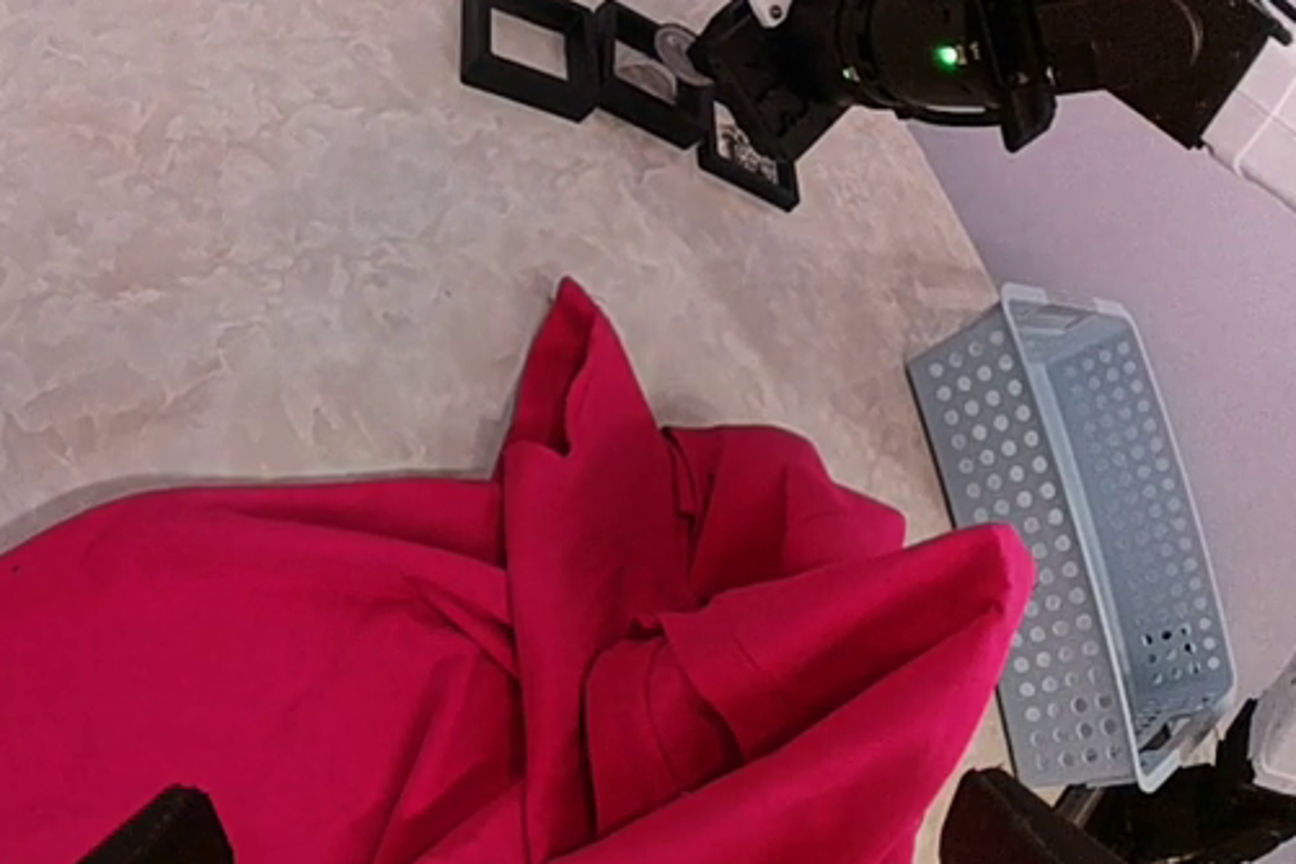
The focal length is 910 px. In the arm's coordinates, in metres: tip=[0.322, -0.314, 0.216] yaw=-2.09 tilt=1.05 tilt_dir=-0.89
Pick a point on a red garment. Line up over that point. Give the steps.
Red garment: at (606, 717)
Where the gripper would land: (216, 813)
Offset right in the picture: about 0.112 m
Offset up in the picture: about 0.039 m
Picture right, in the arm's axes = (cos(yaw), sin(yaw)) = (cos(-2.09), sin(-2.09)) = (-0.496, -0.868)
Picture up, in the arm's axes = (-sin(yaw), cos(yaw)) = (0.868, -0.496)
Move = offset right * picture right + offset up * picture up = 0.112 * (-0.496, -0.868) + 0.039 * (0.868, -0.496) = (-0.022, -0.117) m
Target = tip + move = (0.322, -0.314) + (-0.022, -0.117) = (0.300, -0.431) m
Distance to move = sqrt((-0.022)^2 + (-0.117)^2) = 0.119 m
Lined up to begin with (within 0.02 m)? 0.119 >= 0.02, so no
